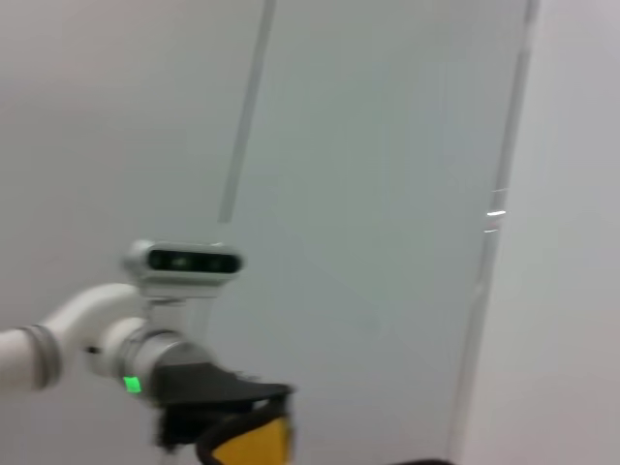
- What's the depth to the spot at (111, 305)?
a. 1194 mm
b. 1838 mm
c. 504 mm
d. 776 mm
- c
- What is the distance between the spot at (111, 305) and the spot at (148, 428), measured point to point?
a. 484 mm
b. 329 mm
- b
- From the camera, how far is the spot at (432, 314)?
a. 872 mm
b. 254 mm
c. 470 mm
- a
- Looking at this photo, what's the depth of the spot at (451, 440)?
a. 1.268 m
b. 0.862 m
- b
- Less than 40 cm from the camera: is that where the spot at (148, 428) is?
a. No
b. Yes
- a
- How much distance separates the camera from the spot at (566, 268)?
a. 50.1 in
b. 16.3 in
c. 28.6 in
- c
